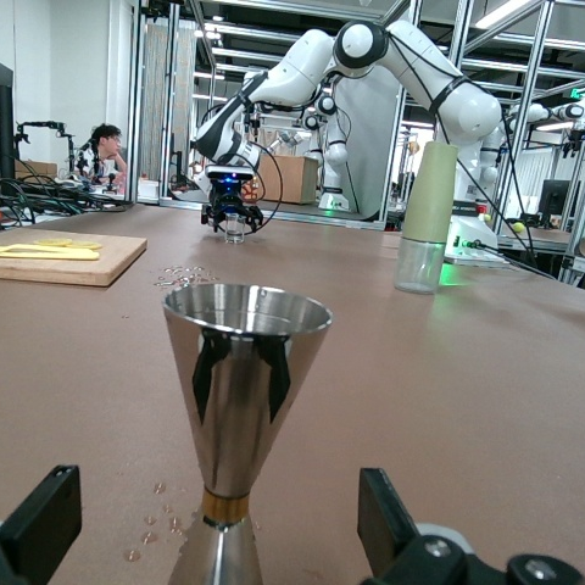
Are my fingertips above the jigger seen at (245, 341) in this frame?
No
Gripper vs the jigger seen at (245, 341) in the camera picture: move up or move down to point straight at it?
Up
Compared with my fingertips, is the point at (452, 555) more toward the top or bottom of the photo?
Bottom
